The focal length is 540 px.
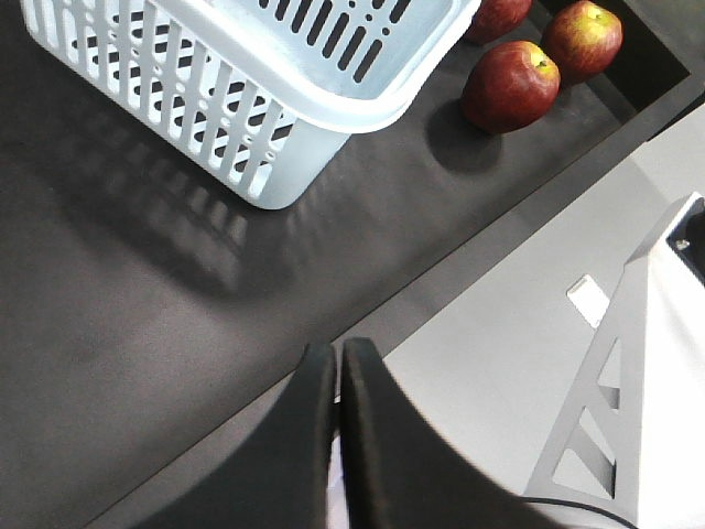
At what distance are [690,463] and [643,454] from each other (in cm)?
3.7

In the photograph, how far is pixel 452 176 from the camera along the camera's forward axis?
490mm

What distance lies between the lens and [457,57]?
57.1 centimetres

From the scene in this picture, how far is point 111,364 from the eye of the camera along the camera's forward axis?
311 millimetres

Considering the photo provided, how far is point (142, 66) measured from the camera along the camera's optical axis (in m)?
0.32

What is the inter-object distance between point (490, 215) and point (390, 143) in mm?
110

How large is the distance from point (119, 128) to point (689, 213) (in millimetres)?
441

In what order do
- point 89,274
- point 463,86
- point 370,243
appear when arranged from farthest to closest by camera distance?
1. point 463,86
2. point 370,243
3. point 89,274

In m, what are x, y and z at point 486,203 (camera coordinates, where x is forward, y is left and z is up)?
(0.492, -0.130, 0.034)

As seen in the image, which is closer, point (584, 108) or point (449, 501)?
point (449, 501)

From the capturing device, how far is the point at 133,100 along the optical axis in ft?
1.18

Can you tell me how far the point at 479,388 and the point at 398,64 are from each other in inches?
40.60

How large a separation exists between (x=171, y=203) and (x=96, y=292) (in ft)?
0.26

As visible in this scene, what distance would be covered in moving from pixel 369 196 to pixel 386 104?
0.552 ft

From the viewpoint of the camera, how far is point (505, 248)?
38.4 centimetres

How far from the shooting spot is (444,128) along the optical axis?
51.4 cm

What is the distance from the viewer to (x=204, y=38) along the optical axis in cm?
26.1

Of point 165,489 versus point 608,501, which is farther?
point 608,501

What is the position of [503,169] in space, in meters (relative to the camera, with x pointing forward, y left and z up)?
(0.521, -0.154, 0.069)

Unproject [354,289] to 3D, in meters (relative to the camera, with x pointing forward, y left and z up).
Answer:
(0.398, -0.009, -0.035)

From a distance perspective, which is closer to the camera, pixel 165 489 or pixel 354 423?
pixel 354 423

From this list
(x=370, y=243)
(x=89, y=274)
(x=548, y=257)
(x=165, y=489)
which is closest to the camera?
(x=165, y=489)

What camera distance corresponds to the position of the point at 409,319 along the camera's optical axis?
12.91 inches
